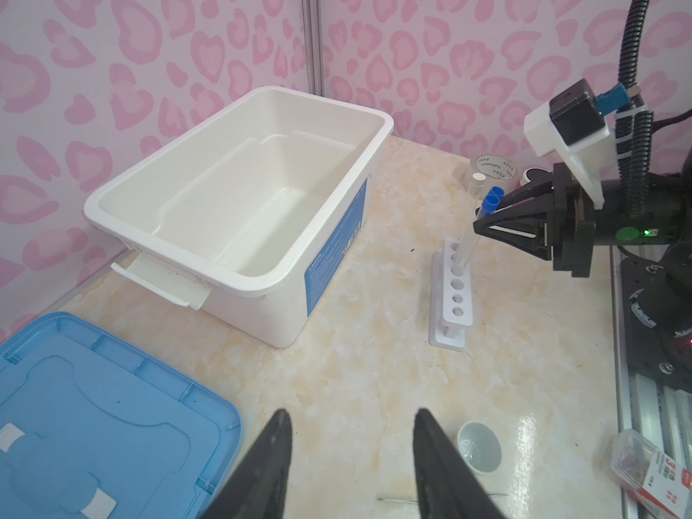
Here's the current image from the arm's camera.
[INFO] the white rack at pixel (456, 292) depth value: 382 millimetres
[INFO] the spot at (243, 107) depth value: 440 millimetres
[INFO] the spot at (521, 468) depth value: 307 millimetres
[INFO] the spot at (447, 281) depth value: 392 millimetres
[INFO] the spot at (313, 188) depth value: 558 millimetres
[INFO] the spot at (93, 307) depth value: 421 millimetres
